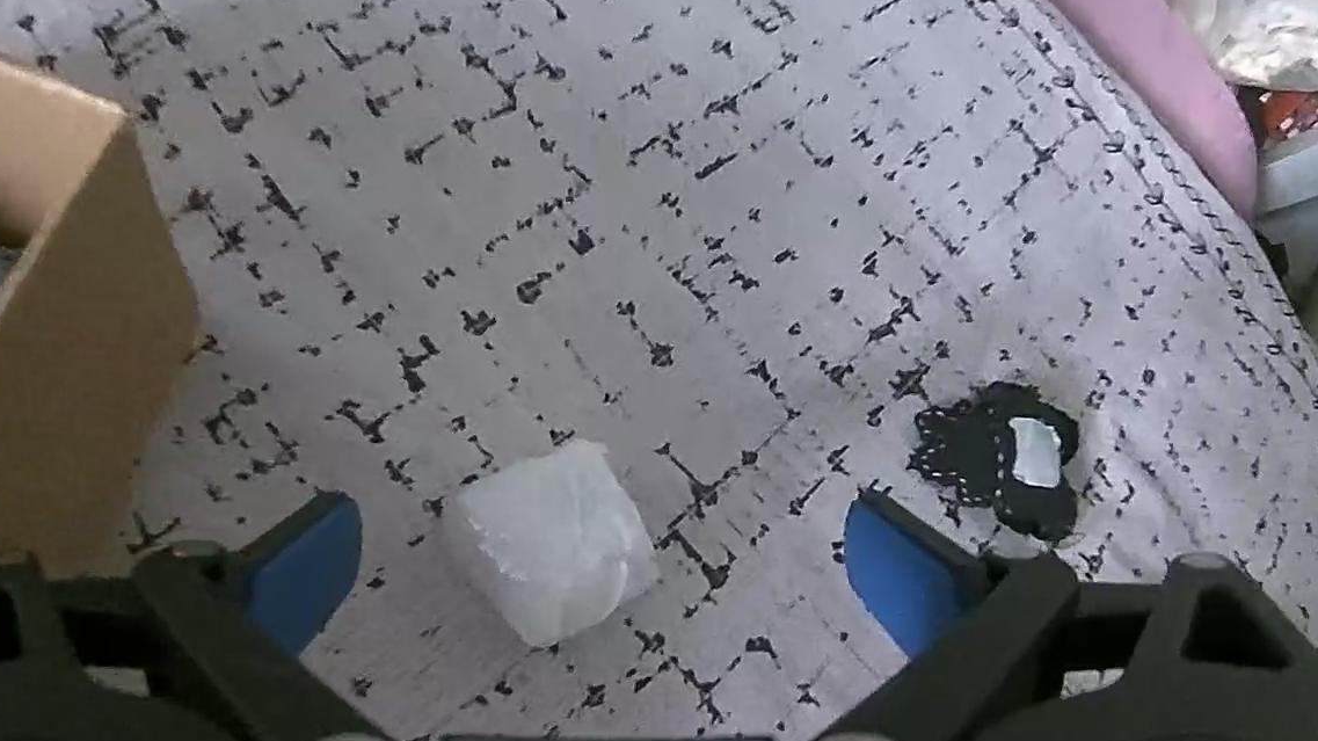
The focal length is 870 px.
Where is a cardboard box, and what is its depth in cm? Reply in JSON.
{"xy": [71, 268], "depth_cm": 13.0}
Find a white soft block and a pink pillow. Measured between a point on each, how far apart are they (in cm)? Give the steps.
White soft block: pixel (560, 543), depth ≈ 19.2 cm
Pink pillow: pixel (1137, 24), depth ≈ 44.8 cm
Gap across the image ≈ 41.2 cm
Depth gap = 44.8 - 19.2 = 25.6 cm
Distance = √(gap across the image² + depth gap²) = √(41.2² + 25.6²) = 48.5 cm
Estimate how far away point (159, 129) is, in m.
0.237
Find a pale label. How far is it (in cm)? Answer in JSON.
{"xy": [1036, 452], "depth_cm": 25.5}
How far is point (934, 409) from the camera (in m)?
0.269
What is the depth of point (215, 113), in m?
0.245
